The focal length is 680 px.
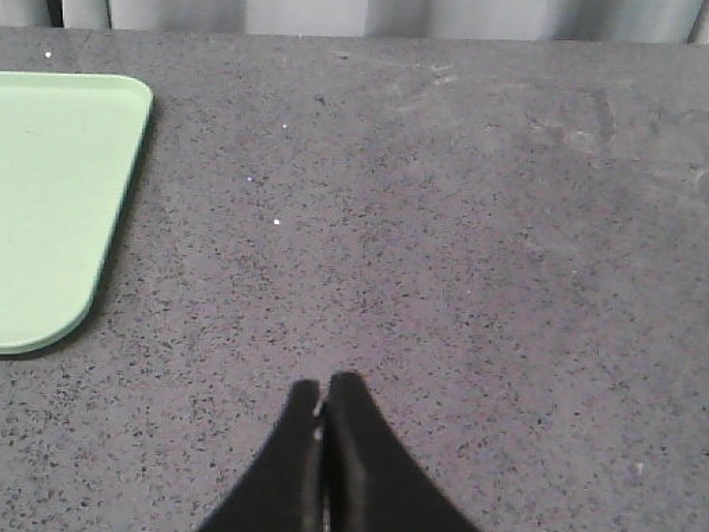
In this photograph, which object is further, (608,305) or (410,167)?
(410,167)

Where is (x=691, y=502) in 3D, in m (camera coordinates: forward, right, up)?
(0.315, 0.148, -0.103)

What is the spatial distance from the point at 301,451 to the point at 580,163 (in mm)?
450

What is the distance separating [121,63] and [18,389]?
0.327 m

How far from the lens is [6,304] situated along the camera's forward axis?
363mm

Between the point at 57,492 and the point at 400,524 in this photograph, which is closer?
the point at 400,524

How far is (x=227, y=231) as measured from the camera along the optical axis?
42.1cm

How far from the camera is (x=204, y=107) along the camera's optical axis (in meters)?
0.520

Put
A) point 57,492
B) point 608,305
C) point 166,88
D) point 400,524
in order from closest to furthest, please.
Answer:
point 400,524, point 57,492, point 608,305, point 166,88

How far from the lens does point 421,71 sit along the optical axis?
581 mm

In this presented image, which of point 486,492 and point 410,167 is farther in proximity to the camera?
point 410,167

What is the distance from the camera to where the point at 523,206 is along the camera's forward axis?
0.456m

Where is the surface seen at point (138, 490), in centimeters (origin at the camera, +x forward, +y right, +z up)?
(29.9, -9.4, -9.7)

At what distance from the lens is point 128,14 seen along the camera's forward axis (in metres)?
0.601

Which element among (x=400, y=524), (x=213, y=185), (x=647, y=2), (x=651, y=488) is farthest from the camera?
(x=647, y=2)

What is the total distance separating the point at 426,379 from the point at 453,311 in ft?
0.167

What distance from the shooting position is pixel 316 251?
1.357 ft

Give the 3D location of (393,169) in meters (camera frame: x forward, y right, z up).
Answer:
(0.479, 0.027, 0.068)

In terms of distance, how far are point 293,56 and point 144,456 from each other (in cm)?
38.9

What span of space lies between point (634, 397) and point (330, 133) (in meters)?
0.274

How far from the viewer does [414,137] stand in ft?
1.669

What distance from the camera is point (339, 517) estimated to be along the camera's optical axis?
87mm

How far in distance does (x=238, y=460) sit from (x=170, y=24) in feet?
1.474
